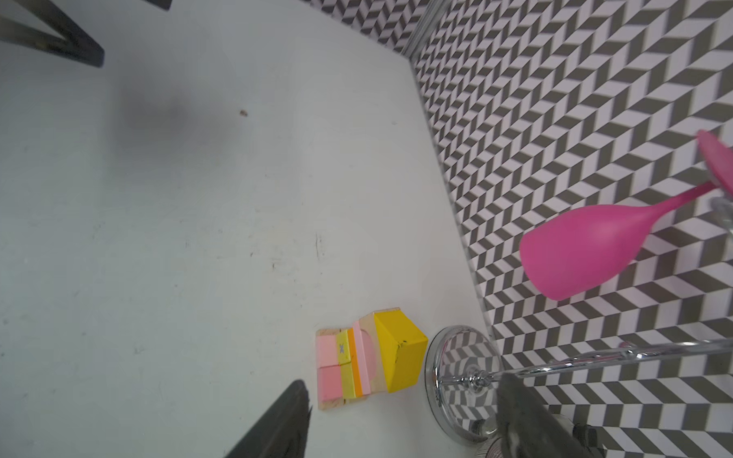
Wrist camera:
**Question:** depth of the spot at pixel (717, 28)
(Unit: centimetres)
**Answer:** 26.5

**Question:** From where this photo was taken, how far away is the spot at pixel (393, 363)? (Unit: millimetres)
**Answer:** 198

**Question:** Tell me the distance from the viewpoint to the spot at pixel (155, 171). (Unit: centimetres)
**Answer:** 33.2

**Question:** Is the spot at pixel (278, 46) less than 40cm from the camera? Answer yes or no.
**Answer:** no

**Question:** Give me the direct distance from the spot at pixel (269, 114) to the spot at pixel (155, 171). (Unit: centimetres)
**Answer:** 17.9

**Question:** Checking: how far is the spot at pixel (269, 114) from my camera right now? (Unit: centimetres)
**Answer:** 44.8

